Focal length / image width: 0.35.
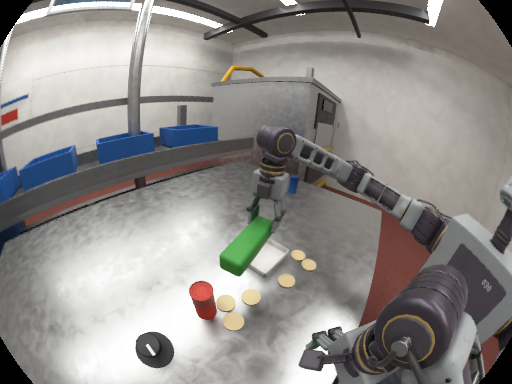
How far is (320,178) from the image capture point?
339.4cm

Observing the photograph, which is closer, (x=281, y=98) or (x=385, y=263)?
(x=385, y=263)

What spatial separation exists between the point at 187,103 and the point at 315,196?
4.108 m

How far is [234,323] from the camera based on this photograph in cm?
39.1

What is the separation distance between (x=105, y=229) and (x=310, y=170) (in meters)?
2.545

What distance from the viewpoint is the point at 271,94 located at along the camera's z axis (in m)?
2.231

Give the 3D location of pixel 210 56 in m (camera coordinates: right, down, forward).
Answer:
(-1.230, -3.664, 3.703)

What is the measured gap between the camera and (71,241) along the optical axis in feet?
1.627

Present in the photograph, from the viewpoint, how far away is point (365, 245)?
734 millimetres

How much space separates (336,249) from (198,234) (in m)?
0.619

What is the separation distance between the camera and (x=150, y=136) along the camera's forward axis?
1344 millimetres

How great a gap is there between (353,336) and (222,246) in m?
0.611

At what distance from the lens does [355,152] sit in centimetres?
316.4

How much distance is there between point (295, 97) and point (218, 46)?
3654 mm

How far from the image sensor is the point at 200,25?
269.4cm

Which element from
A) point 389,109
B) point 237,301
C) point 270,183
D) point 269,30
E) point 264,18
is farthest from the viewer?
point 269,30

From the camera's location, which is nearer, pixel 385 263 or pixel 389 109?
pixel 385 263

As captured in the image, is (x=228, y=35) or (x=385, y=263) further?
(x=228, y=35)

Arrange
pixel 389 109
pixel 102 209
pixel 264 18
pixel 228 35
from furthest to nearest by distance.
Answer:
1. pixel 228 35
2. pixel 389 109
3. pixel 264 18
4. pixel 102 209

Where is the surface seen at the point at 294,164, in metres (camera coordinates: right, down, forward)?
(0.525, -0.375, 2.359)

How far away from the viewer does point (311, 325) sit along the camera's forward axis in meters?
0.396

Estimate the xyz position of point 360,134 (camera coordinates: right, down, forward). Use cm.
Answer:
(208.4, -114.7, 298.3)

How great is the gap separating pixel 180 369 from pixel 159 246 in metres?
0.486
